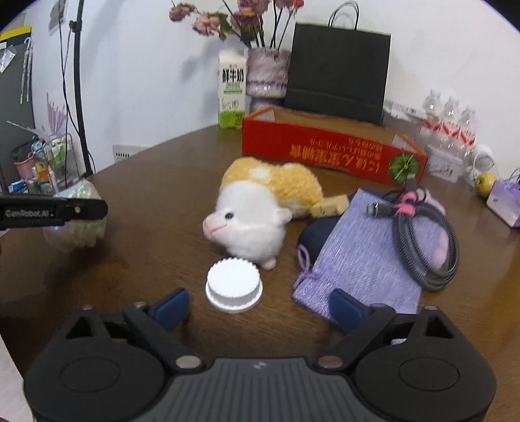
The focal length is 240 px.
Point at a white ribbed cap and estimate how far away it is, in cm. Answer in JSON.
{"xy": [234, 284], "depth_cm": 16.2}
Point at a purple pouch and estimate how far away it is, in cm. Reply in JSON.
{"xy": [364, 260], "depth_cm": 17.5}
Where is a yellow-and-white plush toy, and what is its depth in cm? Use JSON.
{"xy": [260, 208], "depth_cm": 18.6}
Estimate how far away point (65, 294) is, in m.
0.153
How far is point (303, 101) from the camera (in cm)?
56.2
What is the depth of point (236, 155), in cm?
43.0
